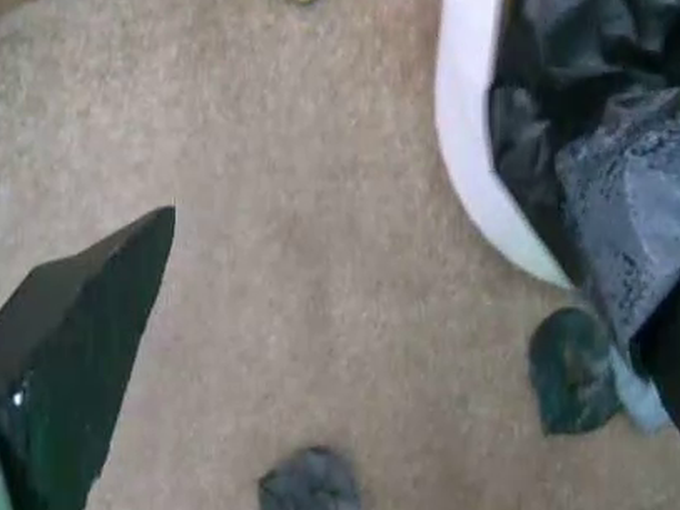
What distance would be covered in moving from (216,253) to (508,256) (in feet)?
0.681

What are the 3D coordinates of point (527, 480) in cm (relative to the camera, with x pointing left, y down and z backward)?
(-12.3, 11.1, -36.0)

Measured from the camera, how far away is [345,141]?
0.407 metres

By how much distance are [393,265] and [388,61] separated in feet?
0.398

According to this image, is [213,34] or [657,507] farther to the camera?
[213,34]

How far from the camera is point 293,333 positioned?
38.2cm

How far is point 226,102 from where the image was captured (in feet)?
1.360

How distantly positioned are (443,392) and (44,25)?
0.378 m

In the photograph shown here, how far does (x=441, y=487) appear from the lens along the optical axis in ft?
1.187

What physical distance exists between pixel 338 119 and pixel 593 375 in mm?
225

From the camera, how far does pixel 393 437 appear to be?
0.368m

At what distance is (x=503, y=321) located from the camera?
380 mm

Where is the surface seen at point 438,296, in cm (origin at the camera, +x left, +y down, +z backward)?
(-7.0, 2.2, -38.5)

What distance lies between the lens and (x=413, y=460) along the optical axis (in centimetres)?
36.5

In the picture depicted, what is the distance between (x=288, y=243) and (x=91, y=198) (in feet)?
0.497

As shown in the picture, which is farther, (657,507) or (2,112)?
(2,112)

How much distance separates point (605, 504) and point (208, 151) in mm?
331

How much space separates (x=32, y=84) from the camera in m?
0.421

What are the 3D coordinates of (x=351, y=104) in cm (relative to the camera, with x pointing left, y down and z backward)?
(-0.9, -8.6, -41.1)

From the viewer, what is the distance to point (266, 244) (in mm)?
394
